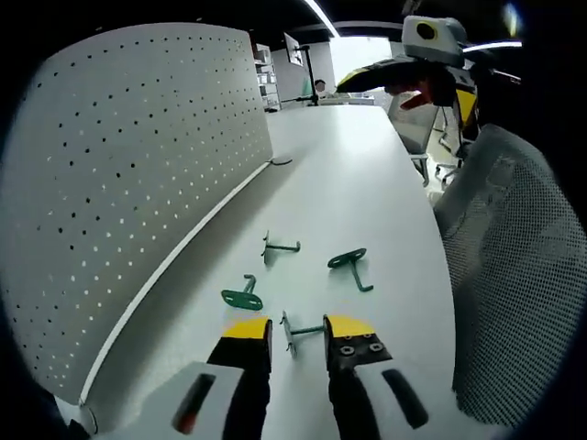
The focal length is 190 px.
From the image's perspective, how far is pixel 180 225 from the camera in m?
0.266

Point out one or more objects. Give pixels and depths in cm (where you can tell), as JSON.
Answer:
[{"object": "white table", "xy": [367, 174], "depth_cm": 36.6}, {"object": "white pegboard mounting plate", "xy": [119, 183]}]

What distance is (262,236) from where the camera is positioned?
0.269 meters

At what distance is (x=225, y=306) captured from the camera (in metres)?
0.187

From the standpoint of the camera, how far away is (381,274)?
0.191 meters

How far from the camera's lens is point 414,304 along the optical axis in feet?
0.507

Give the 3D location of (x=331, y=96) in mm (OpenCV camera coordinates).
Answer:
(664, -2429, 2977)

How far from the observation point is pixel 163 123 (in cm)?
19.8

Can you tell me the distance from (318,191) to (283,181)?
9.0 cm

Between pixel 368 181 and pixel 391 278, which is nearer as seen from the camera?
pixel 391 278

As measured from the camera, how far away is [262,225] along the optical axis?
11.26 inches

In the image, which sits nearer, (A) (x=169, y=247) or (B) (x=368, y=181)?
(A) (x=169, y=247)

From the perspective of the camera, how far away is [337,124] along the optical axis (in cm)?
80.0

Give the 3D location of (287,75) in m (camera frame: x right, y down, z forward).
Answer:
(-0.238, -4.354, 4.321)

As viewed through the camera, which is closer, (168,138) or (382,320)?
(382,320)

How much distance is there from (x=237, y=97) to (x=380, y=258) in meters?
0.389

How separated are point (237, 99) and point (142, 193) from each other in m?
0.266

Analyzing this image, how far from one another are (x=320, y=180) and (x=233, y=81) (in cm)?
27.8
